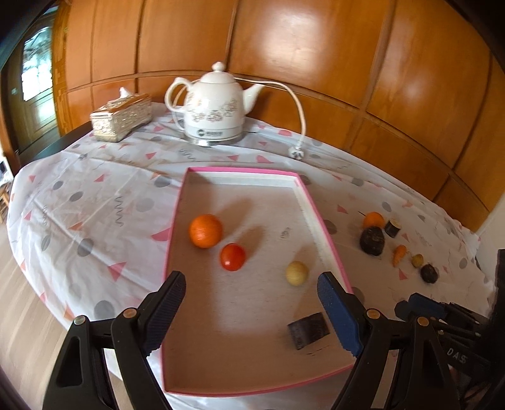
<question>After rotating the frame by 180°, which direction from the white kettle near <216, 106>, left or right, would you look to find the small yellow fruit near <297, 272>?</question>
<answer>Left.</answer>
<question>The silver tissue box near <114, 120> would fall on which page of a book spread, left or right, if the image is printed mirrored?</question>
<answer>Right.</answer>
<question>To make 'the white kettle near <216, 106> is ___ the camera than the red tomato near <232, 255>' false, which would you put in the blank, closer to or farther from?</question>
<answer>Closer to.</answer>
